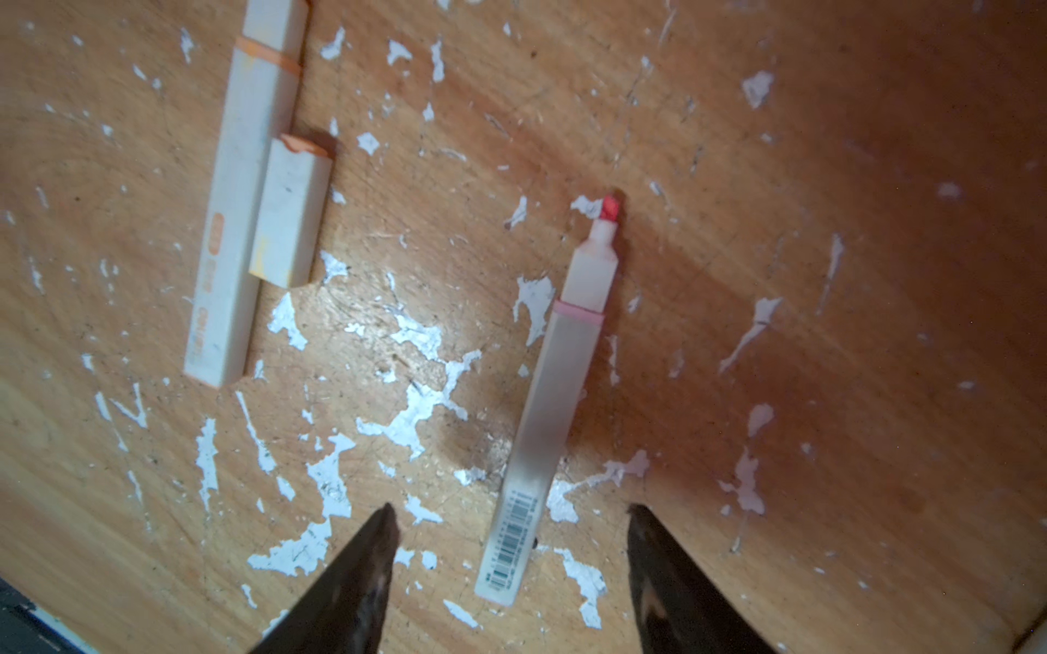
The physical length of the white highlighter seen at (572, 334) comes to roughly 0.120 meters.
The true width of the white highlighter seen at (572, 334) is 0.014 meters.
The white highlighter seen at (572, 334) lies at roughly 0.097 meters from the camera.
